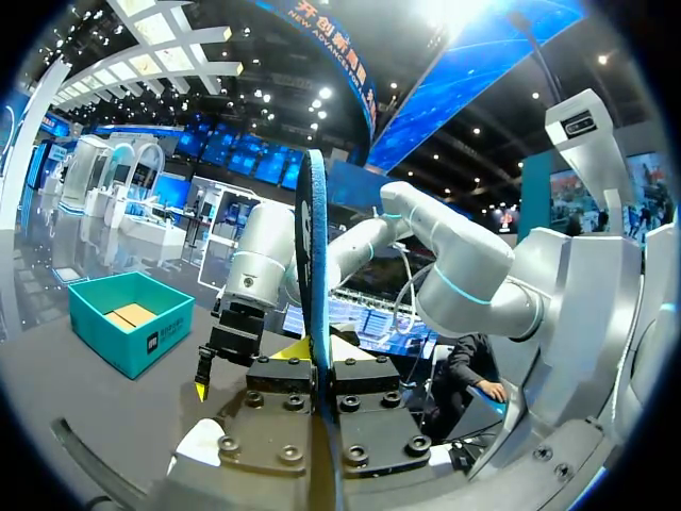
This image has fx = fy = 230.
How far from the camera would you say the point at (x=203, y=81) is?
12 ft.
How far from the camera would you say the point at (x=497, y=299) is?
1 ft.
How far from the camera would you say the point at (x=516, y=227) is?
18 ft.
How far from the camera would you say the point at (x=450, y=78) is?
8 ft.
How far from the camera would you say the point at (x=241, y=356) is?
1 ft.
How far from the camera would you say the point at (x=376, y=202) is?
8 ft.
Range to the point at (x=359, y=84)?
11 ft.
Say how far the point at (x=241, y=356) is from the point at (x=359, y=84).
16 ft.
